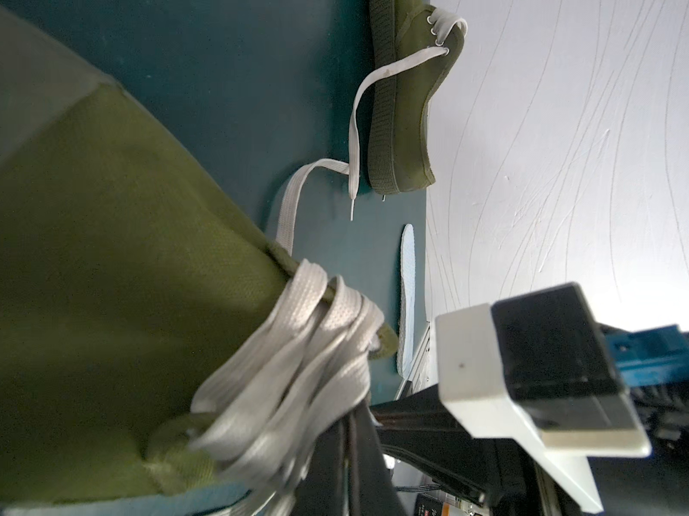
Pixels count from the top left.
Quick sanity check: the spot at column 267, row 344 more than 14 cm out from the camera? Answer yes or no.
No.

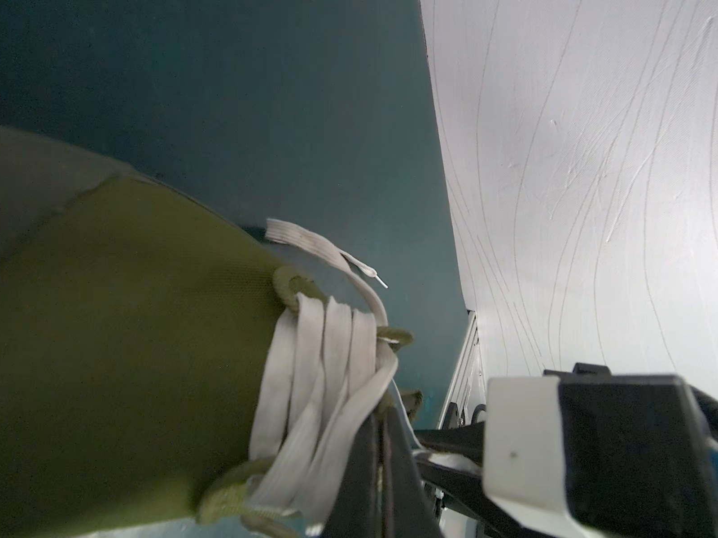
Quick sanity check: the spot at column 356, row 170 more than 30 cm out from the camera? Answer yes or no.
No.

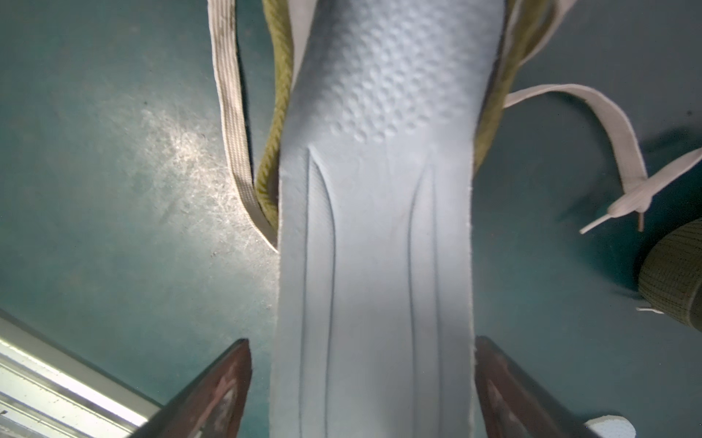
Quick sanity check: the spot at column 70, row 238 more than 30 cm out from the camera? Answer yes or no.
No.

